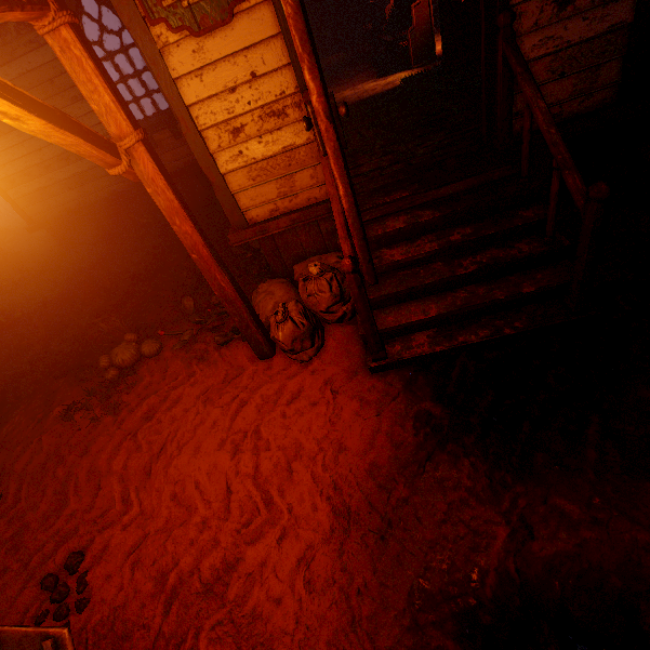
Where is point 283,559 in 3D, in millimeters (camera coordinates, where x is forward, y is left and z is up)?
(2300, 270, -1531)

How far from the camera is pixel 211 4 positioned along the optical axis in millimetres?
2611

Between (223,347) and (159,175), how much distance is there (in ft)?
6.91

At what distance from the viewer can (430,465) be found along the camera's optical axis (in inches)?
96.1

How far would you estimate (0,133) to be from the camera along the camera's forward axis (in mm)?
6637

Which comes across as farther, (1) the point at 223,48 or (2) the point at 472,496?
(1) the point at 223,48

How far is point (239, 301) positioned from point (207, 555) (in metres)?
1.97

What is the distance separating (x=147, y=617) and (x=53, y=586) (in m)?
0.95

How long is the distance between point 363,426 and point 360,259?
134cm

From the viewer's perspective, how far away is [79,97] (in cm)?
629

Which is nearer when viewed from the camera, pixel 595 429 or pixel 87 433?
pixel 595 429

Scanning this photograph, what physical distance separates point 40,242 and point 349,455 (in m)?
12.1

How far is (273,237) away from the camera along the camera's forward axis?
4136 mm

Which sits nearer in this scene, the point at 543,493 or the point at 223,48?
the point at 543,493

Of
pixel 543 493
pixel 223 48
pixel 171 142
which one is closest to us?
pixel 543 493

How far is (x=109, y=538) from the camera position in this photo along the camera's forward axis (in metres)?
2.78

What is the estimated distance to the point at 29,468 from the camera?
3664mm

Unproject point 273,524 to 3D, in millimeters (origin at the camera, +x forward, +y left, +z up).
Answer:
(2499, 371, -1414)

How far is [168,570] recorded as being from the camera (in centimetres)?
250

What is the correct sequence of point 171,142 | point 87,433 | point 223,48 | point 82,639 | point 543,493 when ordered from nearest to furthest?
point 543,493
point 82,639
point 223,48
point 87,433
point 171,142

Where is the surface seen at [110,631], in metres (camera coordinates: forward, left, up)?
(2.34, 1.43, -2.04)

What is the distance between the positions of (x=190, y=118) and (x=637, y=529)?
14.3 ft

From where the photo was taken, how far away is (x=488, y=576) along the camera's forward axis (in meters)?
1.93
